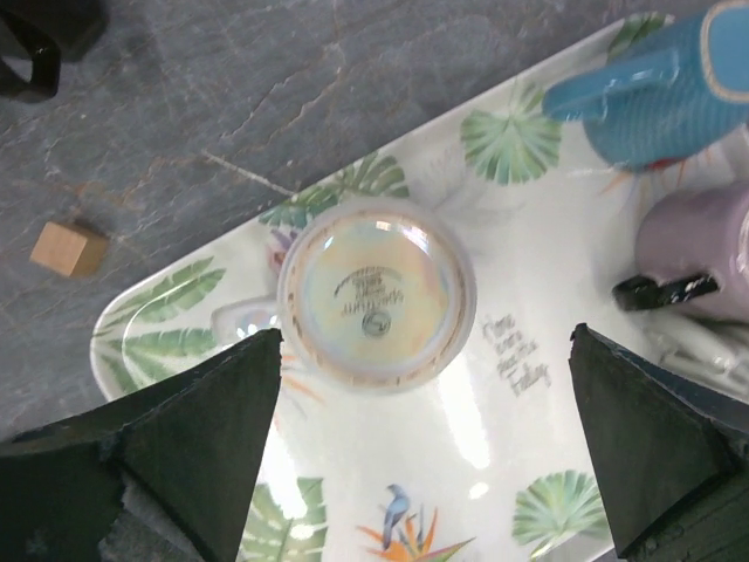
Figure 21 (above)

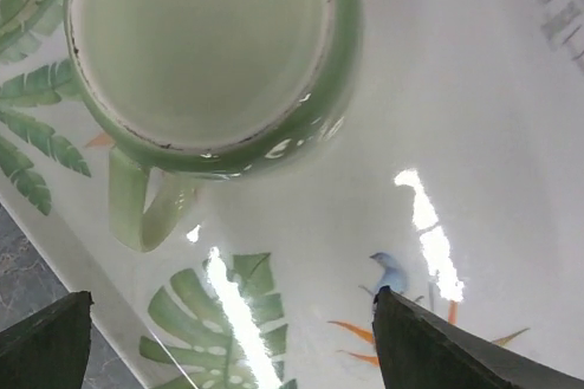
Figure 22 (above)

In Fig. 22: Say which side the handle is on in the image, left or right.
left

